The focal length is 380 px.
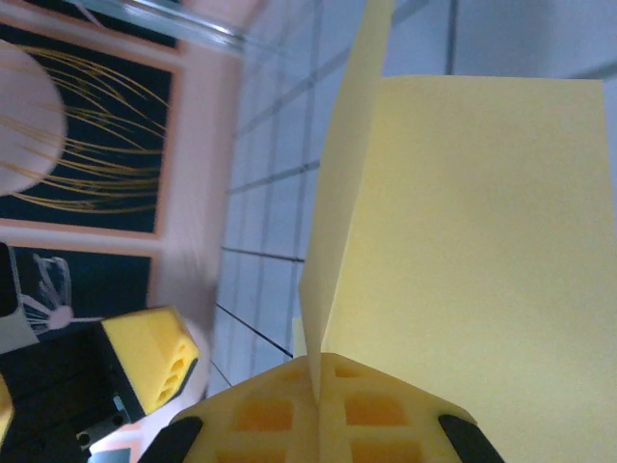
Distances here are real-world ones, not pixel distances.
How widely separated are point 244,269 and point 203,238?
214 millimetres

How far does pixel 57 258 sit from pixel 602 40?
73.6 centimetres

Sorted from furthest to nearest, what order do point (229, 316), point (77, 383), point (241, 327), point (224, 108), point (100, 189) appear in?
point (224, 108) → point (100, 189) → point (229, 316) → point (241, 327) → point (77, 383)

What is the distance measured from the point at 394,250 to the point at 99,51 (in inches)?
28.86

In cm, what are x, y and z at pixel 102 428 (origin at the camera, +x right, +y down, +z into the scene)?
(-11.1, 10.4, 20.4)

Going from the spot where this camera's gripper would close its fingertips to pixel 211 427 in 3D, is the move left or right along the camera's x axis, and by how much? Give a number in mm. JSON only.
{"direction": "left", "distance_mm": 18}

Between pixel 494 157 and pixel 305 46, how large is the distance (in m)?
0.372

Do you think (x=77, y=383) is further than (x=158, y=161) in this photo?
No

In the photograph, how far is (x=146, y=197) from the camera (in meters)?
0.698

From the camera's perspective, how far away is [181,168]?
727 millimetres

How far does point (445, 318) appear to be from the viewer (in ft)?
0.457

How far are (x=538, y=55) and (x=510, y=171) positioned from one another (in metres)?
0.093

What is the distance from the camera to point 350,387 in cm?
7.3

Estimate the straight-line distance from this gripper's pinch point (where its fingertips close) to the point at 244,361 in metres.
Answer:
0.465

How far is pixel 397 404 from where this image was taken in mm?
68

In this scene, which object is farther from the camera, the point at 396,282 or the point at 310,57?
the point at 310,57

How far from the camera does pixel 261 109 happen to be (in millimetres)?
569

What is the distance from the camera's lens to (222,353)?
626 mm

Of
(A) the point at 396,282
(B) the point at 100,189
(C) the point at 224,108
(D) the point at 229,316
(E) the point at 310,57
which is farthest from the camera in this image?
(C) the point at 224,108

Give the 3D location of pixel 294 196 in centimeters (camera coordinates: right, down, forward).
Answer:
(-1.6, -4.5, 43.5)

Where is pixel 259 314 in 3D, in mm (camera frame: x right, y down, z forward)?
(-62, 102, 492)

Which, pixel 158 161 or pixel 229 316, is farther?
pixel 158 161

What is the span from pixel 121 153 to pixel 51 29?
0.739 feet

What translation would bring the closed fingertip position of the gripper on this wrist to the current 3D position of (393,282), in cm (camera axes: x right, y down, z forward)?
(3.1, -1.7, 5.2)

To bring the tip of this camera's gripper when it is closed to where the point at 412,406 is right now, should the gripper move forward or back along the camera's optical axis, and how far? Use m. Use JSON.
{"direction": "back", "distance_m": 0.027}

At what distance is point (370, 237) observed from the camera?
148 millimetres

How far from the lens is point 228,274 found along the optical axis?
637 mm
